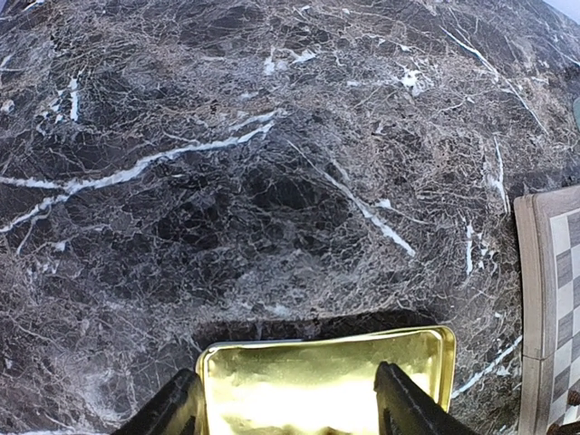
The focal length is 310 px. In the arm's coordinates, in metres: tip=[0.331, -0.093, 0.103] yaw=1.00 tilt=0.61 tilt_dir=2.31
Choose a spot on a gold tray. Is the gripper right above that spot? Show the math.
Gold tray: at (293, 387)
Where the gripper would land: (262, 331)
Offset right in the picture ≈ 0.018 m
Offset up in the picture ≈ -0.039 m
Picture right, in the arm's axes = (cos(yaw), sin(yaw)) = (cos(1.00), sin(1.00)) = (0.540, 0.841)
Picture up, in the arm's axes = (-sin(yaw), cos(yaw)) = (-0.841, 0.540)
Move = offset right · picture right + offset up · picture up = 0.018 · (0.540, 0.841) + (-0.039) · (-0.841, 0.540) = (0.043, -0.006) m
New position = tip + move = (0.331, -0.093) + (0.043, -0.006) = (0.374, -0.099) m
Distance to move = √(0.043² + (-0.006)²) = 0.043 m
Lined up (within 0.02 m)? 0.043 ≥ 0.02, so no
